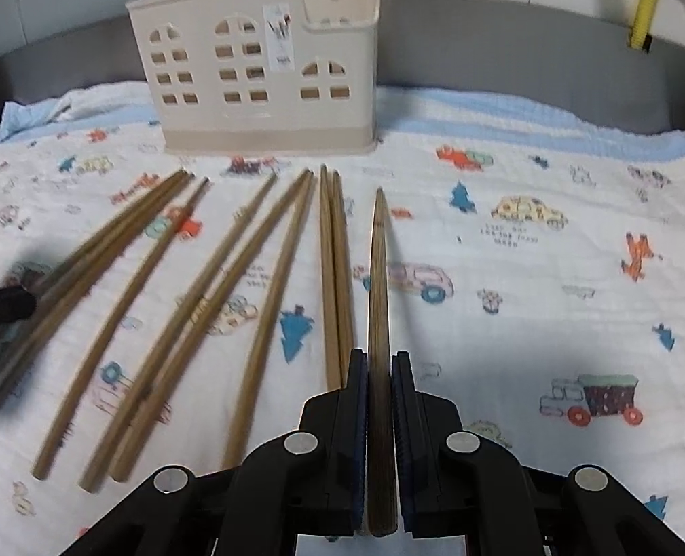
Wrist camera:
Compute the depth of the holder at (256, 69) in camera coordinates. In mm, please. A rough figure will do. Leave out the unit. 276
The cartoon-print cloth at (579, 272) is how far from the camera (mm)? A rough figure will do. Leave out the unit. 228
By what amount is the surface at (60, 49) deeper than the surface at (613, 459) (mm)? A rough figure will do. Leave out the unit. 241
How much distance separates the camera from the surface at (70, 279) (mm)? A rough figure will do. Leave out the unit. 245
